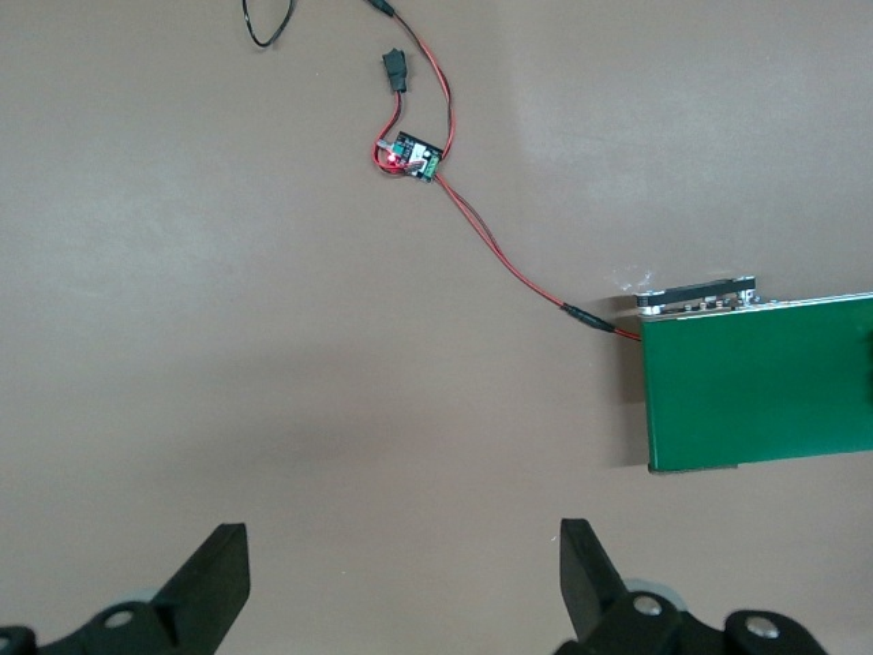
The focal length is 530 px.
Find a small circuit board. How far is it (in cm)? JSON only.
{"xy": [416, 156], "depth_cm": 53.3}
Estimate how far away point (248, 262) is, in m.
0.57
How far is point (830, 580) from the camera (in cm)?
59.3
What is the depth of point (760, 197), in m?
0.53
